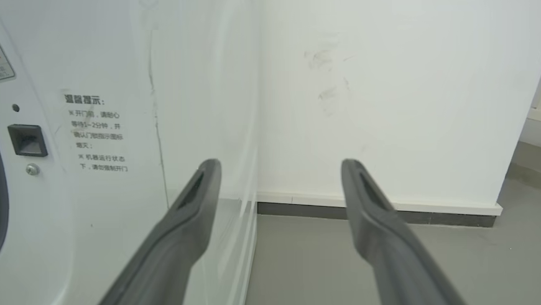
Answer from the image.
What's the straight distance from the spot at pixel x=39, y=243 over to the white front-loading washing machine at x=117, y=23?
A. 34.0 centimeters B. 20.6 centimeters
B.
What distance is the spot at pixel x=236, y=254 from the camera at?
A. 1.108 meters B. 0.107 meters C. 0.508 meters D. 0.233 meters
C.
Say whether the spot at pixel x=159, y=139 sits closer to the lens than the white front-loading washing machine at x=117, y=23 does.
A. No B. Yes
A.
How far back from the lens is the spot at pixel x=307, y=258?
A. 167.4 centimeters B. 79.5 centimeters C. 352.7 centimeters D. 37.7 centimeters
B.
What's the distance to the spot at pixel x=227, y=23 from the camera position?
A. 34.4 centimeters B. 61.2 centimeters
A.
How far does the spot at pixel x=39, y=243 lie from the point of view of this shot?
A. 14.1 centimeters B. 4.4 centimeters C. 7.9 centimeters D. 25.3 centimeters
D.
